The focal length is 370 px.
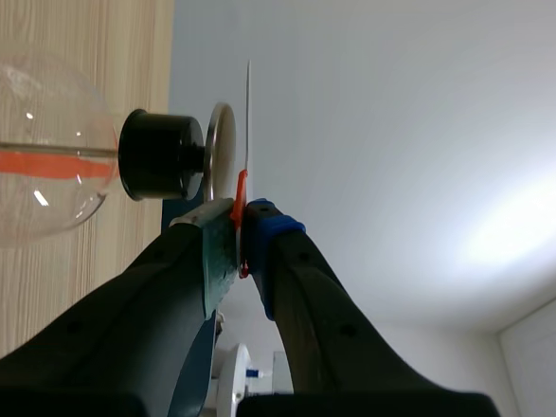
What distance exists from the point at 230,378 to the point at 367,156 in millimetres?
1580

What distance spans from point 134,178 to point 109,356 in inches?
3.94

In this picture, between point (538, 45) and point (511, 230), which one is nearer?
point (538, 45)

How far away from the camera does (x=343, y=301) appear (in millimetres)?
75

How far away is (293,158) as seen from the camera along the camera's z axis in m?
1.293

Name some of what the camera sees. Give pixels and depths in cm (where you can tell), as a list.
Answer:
- black stopper (158, 154): 14.7 cm
- metal cap disc (220, 149)

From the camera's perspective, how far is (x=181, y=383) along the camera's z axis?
587 mm

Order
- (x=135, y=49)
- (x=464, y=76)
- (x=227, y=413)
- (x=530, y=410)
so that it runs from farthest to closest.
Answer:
(x=530, y=410), (x=227, y=413), (x=464, y=76), (x=135, y=49)

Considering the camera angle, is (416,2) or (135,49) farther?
(416,2)

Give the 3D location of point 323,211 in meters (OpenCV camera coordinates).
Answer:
(0.188, 0.013, 1.541)

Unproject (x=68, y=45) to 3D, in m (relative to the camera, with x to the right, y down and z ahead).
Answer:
(-0.170, -0.132, 0.296)

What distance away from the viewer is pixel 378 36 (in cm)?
90.2

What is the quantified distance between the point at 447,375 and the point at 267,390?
1.245 meters

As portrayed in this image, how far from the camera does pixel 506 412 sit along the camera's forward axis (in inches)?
94.60

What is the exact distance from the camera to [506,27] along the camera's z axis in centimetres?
86.5

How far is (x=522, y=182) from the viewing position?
1.324 metres

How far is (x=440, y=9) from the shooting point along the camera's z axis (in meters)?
0.841

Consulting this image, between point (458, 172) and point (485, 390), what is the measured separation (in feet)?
6.424
